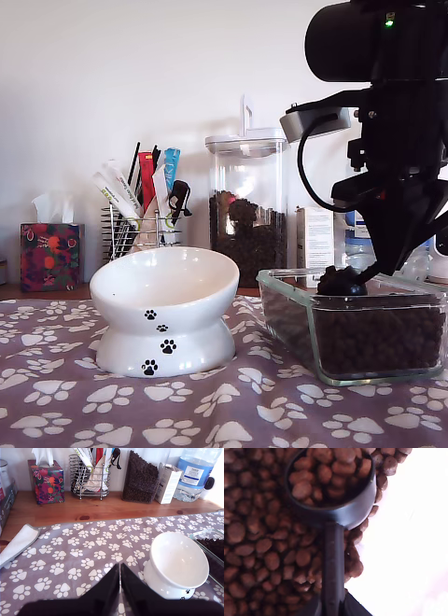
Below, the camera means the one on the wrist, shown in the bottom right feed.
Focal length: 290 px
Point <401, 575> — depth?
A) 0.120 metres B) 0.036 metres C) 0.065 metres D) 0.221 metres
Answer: D)
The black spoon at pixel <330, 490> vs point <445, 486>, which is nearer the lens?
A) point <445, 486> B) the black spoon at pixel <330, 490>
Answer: B)
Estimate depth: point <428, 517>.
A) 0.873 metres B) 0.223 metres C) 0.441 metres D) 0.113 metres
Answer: B)
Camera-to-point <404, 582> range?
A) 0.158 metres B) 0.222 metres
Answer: B)
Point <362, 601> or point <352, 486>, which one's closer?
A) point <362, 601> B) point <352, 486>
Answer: B)
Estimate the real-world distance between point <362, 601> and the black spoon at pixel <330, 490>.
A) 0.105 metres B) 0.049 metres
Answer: A)
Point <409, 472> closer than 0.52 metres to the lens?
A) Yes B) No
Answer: A)
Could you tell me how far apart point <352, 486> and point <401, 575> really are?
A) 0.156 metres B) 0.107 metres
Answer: B)
